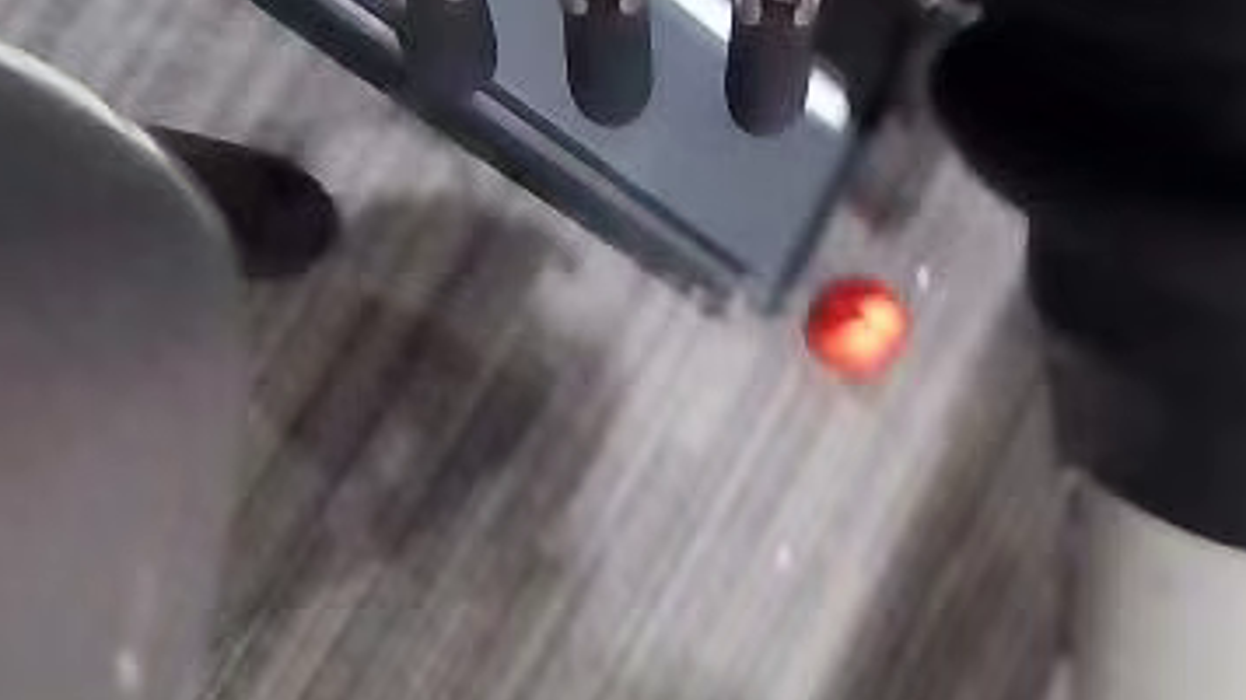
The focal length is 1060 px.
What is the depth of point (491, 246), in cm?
60.1
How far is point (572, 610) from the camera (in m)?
0.624
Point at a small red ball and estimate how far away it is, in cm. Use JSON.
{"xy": [855, 330], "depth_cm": 63.0}
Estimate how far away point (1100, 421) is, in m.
0.099
